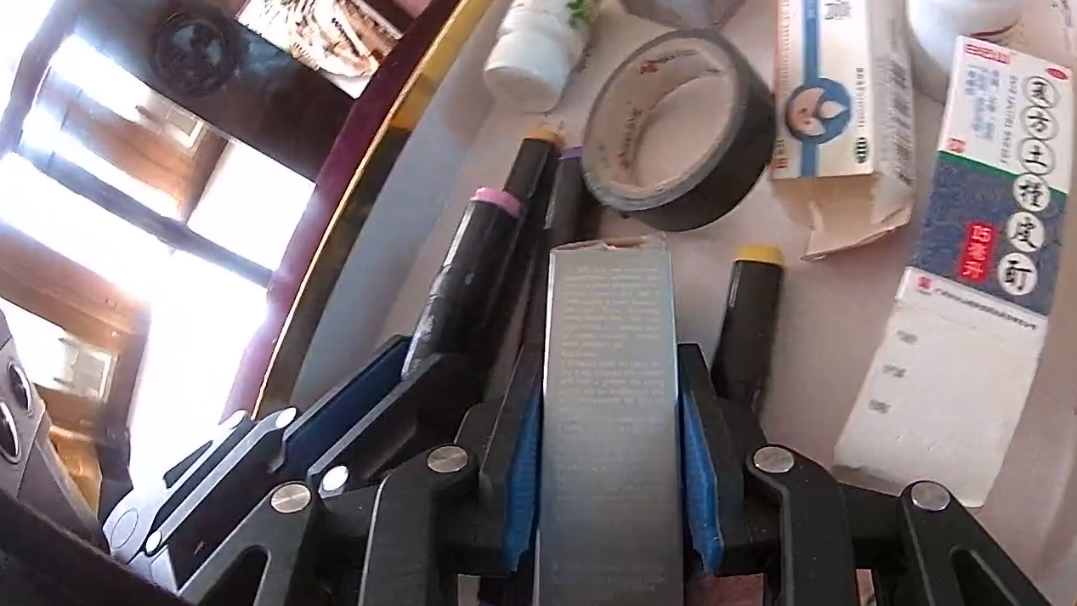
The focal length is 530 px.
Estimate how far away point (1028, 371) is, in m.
0.074
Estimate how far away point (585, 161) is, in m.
0.154
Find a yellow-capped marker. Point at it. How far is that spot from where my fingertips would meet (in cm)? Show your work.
Where the fingertips would meet: at (611, 377), depth ≈ 12.9 cm
Yellow-capped marker: at (749, 319), depth ≈ 12.3 cm
Ahead = object depth - fingertip depth = 12.3 - 12.9 = -0.6 cm
Right of the fingertips ≈ 3.3 cm
Down from the fingertips ≈ -1.6 cm
Total distance = √(ahead² + right² + down²) = √((-0.6)² + 3.3² + (-1.6)²) = 3.7 cm
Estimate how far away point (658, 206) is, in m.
0.134
